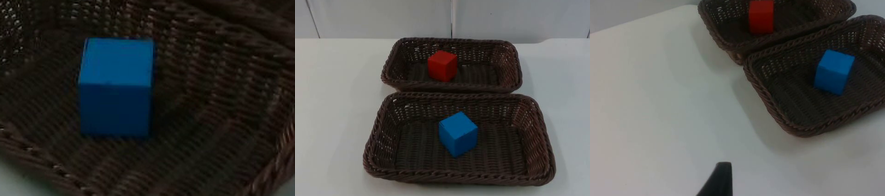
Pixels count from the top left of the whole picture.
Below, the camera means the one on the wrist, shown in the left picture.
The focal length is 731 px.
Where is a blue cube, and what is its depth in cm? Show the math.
Location: (116, 86)
Edges: (112, 136), (118, 39)
Size in pixels = √((118 − 112)² + (136 − 39)²) = 97 px
True size ≈ 7.0 cm
Depth = focal length × true size ÷ size in pixels = 731 × 7.0 ÷ 97 = 52.8 cm
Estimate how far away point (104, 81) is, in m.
0.50
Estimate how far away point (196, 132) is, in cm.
53.5
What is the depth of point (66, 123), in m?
0.55
